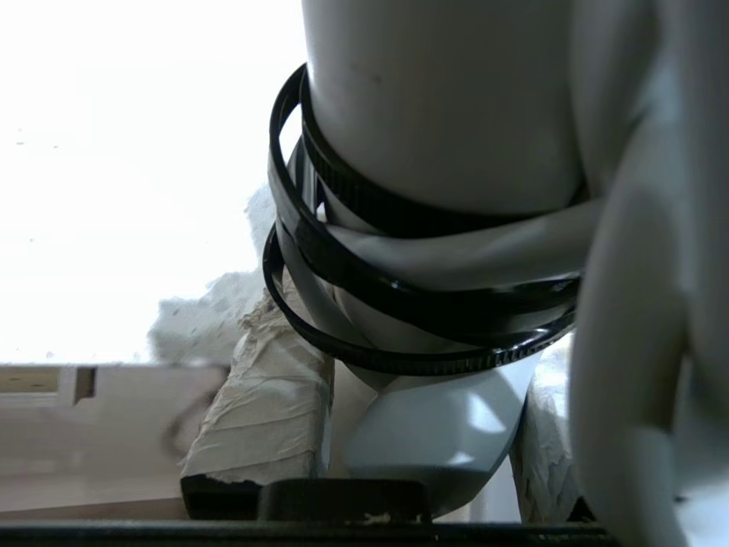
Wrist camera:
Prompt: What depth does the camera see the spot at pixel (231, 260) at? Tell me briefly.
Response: 19.1 centimeters from the camera.

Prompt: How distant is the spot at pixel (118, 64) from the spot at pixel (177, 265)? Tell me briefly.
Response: 7.8 centimeters

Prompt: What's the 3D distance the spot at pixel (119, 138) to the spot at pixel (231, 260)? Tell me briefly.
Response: Approximately 6.0 centimeters.

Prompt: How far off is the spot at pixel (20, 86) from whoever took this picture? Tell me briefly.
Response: Roughly 16.8 centimeters from the viewpoint.

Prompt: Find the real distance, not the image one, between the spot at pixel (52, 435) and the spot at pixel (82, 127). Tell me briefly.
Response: Estimated: 60.3 centimeters.

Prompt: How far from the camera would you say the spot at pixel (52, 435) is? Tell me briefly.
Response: Depth: 62.5 centimeters.

